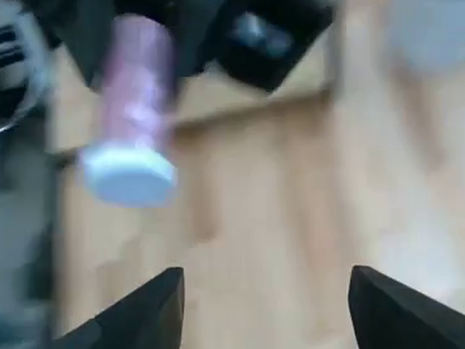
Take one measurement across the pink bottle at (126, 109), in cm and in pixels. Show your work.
True span ≈ 6.8 cm
Endpoints: (125, 17), (129, 205)
Span in the image = √((129 − 125)² + (205 − 17)²) = 188 px
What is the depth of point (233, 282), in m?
0.506
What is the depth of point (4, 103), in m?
1.716
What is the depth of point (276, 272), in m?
0.496
